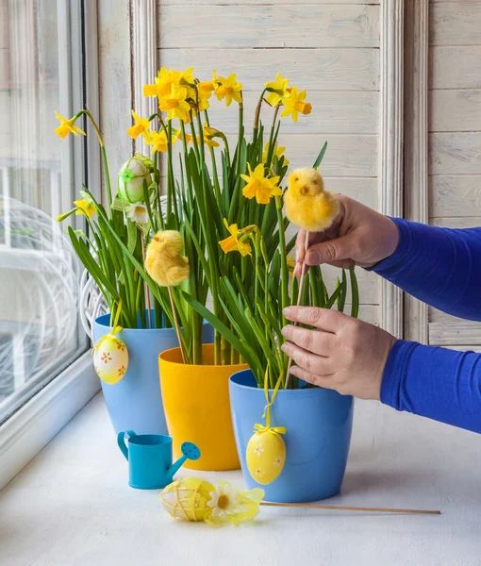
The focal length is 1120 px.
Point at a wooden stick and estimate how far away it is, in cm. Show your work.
Position in the image: (347, 508)
Edges: (260, 503), (439, 514)
Apparent span = √((439 - 260)² + (514 - 503)²) = 179 px
Physical span ≈ 17.4 cm
Distance from the camera = focal length × physical span / apparent span = 1120 × 17.4 / 179 = 108.9 cm
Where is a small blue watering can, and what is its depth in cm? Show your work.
Position in the image: (152, 458)
Edges: (124, 455), (198, 458)
Apparent span = √((198 - 124)² + (458 - 455)²) = 74 px
Physical span ≈ 7.6 cm
Distance from the camera = focal length × physical span / apparent span = 1120 × 7.6 / 74 = 115.0 cm
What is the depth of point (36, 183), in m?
1.453
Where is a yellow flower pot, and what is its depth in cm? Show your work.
Position in the image: (199, 407)
Edges: (178, 348), (217, 470)
Apparent span = √((217 - 178)² + (470 - 348)²) = 128 px
Physical span ≈ 13.4 cm
Distance from the camera = focal length × physical span / apparent span = 1120 × 13.4 / 128 = 117.2 cm
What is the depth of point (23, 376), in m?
1.356
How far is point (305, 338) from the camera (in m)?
1.043
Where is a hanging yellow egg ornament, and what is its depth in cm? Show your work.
Position in the image: (266, 443)
Edges: (263, 485), (268, 368)
Apparent span = √((268 - 263)² + (485 - 368)²) = 117 px
Physical span ≈ 11.1 cm
Distance from the camera = focal length × physical span / apparent span = 1120 × 11.1 / 117 = 106.3 cm
